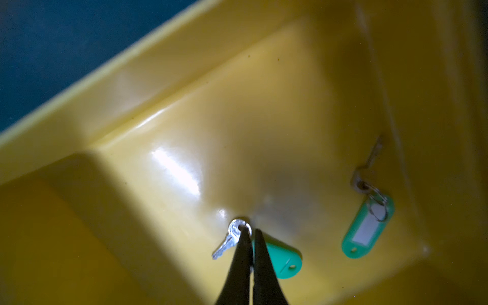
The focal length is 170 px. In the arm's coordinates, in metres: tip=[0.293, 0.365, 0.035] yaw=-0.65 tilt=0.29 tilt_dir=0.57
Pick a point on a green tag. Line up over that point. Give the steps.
Green tag: pixel (282, 260)
Going straight down, the gripper lands at: (241, 226)
Gap right in the image ≈ 0.029 m
Gap up in the image ≈ -0.025 m
Image right, in the arm's axes = (cos(yaw), sin(yaw)) = (cos(-0.65), sin(-0.65)) = (0.796, -0.605)
Image up, in the arm's axes = (-sin(yaw), cos(yaw)) = (0.605, 0.796)
Move = gap right × image right + gap up × image up = 0.029 × (0.796, -0.605) + (-0.025) × (0.605, 0.796) = (0.008, -0.037) m
New position = tip + move = (0.293, 0.365) + (0.008, -0.037) = (0.301, 0.328) m
Distance to move = √(0.008² + (-0.037)²) = 0.038 m
Already lined up (within 0.02 m)? 0.038 ≥ 0.02, so no
